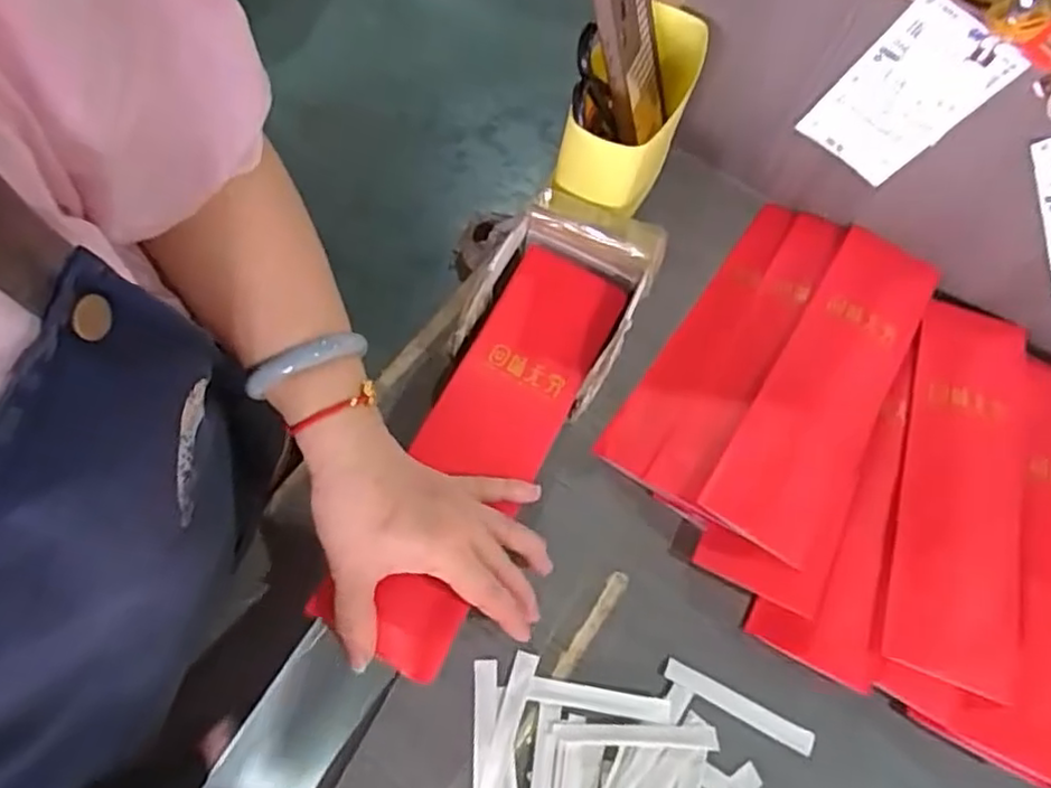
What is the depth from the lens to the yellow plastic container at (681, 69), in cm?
53.1
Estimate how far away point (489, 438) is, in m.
0.44
